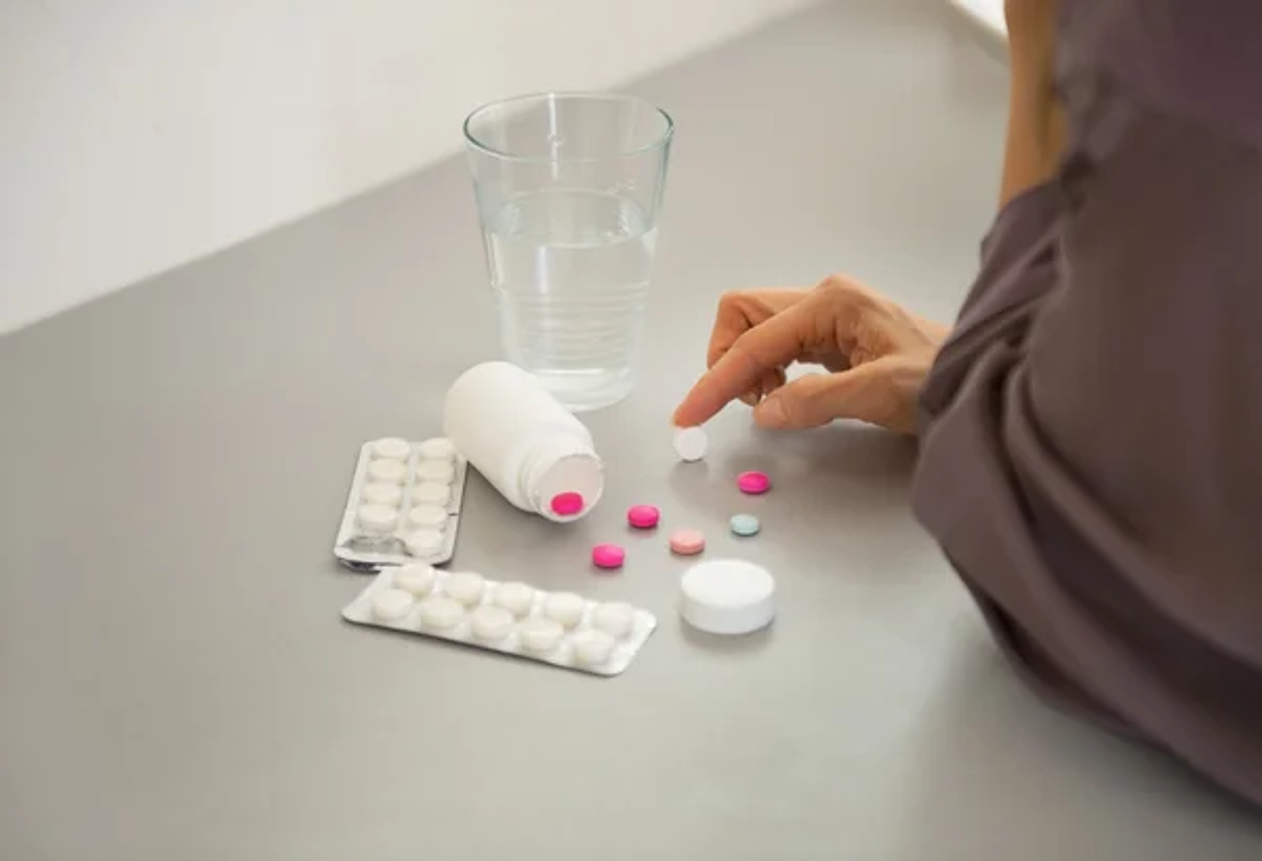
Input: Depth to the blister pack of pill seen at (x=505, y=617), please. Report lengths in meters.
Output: approximately 0.753m
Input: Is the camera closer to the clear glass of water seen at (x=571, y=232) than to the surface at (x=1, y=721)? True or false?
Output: false
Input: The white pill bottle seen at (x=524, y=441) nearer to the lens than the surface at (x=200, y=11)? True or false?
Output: true
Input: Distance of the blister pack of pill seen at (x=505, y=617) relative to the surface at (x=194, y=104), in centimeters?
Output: approximately 32.6cm
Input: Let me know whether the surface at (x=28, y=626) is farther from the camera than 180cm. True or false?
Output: false
